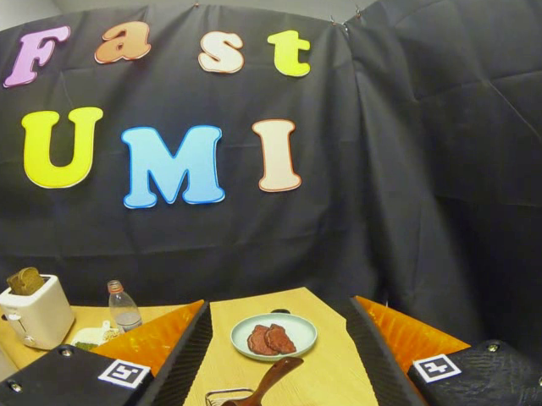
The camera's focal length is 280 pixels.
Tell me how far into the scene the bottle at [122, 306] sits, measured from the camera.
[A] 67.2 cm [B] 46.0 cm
[B] 46.0 cm

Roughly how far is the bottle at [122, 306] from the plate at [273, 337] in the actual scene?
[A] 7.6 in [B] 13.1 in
[B] 13.1 in

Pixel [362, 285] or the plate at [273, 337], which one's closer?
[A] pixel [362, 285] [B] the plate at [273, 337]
[B] the plate at [273, 337]

